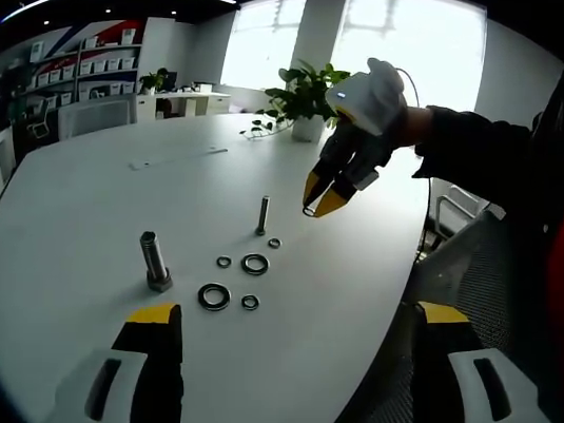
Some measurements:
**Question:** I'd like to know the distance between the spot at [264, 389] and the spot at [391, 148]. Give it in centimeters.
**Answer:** Estimated: 27.8 centimeters.

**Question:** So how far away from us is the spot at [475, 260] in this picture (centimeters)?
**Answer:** 18.8 centimeters or so.

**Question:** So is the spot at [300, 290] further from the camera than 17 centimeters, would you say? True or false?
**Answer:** true

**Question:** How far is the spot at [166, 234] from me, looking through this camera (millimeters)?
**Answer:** About 288 millimeters.

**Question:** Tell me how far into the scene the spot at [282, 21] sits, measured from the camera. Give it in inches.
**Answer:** Maybe 101.2 inches.

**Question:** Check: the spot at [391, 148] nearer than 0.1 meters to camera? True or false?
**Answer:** false

